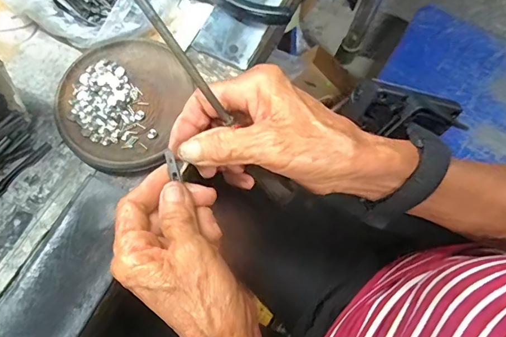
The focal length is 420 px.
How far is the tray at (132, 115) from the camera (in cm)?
33.4
